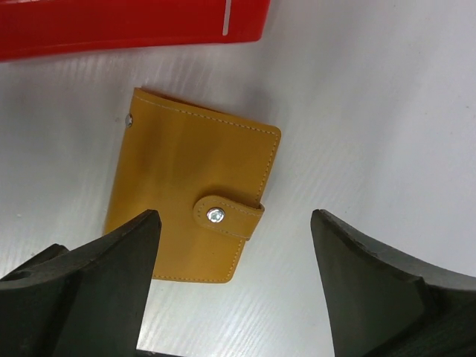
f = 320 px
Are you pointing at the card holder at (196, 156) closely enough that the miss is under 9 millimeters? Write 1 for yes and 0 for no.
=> 0
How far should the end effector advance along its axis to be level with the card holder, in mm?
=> 30
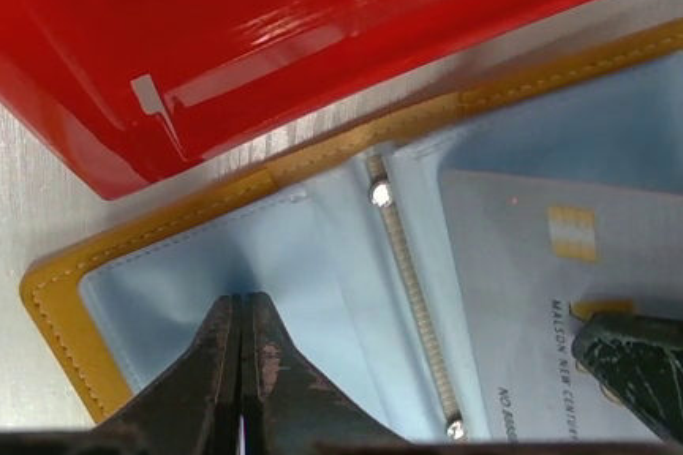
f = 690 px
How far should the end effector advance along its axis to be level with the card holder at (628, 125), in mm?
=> 28
